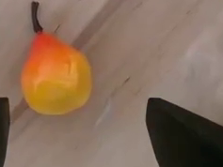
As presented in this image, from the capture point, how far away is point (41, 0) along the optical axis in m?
0.139

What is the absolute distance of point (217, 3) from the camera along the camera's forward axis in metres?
0.160

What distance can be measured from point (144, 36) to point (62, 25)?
4.0cm

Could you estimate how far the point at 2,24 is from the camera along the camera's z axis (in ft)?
0.446

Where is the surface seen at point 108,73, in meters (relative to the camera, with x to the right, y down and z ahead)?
(-0.002, -0.005, 0.152)

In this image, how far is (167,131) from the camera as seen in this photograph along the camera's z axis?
0.096 metres

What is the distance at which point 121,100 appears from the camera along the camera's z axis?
156 millimetres

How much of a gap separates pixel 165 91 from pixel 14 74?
2.95 inches

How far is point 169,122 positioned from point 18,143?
8.3 centimetres

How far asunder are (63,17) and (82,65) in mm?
32

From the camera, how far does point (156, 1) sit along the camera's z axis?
0.499 ft

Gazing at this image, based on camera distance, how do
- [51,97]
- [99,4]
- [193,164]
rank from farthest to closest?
[99,4] > [51,97] > [193,164]

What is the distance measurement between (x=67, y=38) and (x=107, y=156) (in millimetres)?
63

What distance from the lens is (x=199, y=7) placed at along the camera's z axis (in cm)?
15.8

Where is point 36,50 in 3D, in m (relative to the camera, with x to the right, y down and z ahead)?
(-0.032, -0.014, 0.125)

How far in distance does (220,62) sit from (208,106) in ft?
0.076

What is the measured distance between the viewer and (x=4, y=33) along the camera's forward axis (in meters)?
0.137

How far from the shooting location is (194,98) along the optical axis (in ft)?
0.540

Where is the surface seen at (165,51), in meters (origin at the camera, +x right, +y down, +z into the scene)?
(0.026, -0.016, 0.157)

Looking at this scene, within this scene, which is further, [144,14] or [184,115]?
[144,14]

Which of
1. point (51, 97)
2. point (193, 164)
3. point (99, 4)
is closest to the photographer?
point (193, 164)

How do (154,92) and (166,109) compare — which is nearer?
(166,109)

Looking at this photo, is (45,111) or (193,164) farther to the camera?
(45,111)
